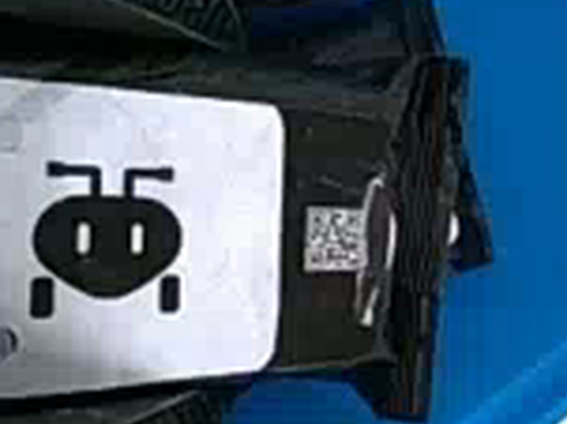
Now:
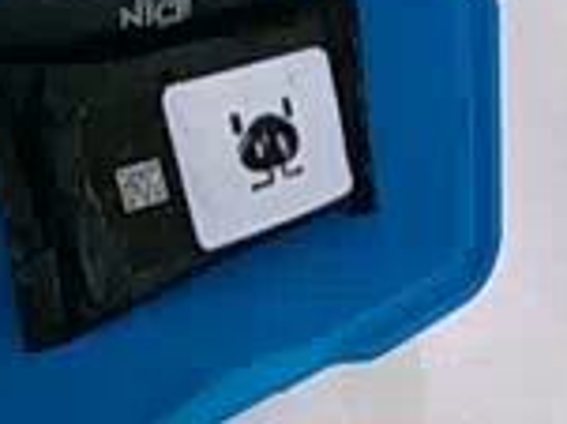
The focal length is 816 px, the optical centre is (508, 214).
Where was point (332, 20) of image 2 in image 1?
[413, 22]
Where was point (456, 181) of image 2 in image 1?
out of view
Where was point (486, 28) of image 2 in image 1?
out of view
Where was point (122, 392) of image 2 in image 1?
out of view
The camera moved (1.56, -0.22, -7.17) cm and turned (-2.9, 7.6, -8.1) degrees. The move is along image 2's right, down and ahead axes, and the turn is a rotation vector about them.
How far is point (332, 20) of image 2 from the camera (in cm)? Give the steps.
Match in image 1: (413, 22)
Lens distortion: small
With the camera's turn undone = (413, 22) rotated by (2.9, -7.6, 8.1) degrees = (332, -47)
Shift in y = -47 − 20 = -67 px
Pixels from centre = -47 − 214 = -261 px
Depth = (focal length × move down − pixels from centre × move ahead) ÷ shift = (816 × (-0.22) − (-261) × (-7.17)) ÷ (-67) = (-179.52 − 1871.37) ÷ (-67) = -2050.89 ÷ (-67) = 30.6 cm
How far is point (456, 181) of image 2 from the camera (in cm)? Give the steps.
Match in image 1: out of view, so can't triangulate
Depth by eye ≈ 31.8 cm
